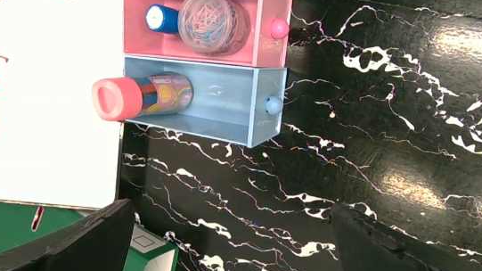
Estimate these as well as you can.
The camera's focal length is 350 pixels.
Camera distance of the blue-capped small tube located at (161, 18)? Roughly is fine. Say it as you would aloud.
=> fourteen inches
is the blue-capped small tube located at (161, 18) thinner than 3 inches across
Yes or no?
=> yes
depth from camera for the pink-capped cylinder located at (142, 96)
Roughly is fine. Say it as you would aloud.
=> fourteen inches
